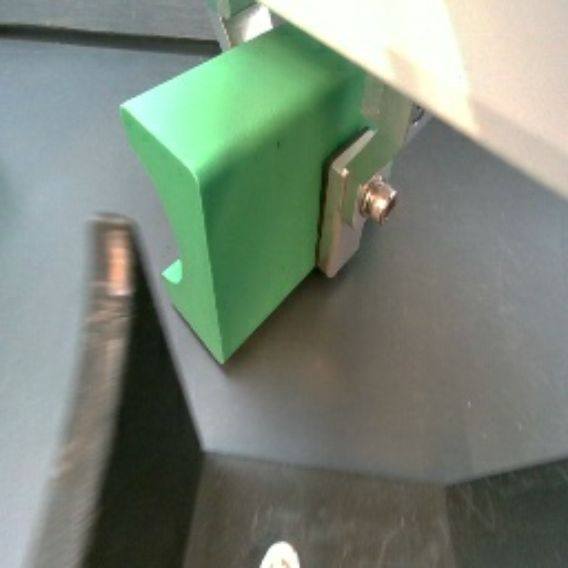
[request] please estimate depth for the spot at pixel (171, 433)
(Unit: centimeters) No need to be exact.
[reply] Maybe 7 cm.
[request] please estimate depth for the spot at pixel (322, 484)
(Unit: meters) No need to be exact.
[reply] It's 0.10 m away.
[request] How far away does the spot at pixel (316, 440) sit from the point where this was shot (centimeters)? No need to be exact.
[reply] I'd estimate 11 cm.
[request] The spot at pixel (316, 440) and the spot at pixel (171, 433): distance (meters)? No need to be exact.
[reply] The distance is about 0.05 m.
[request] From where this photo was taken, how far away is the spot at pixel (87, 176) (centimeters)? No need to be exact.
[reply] Depth: 18 cm.
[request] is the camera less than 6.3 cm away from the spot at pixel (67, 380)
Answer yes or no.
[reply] No
